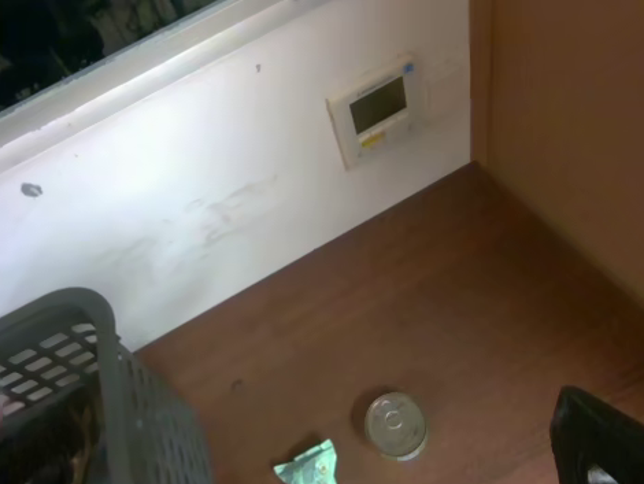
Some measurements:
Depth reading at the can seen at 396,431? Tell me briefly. Roughly 53.0 cm.
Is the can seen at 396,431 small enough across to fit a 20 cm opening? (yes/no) Yes.
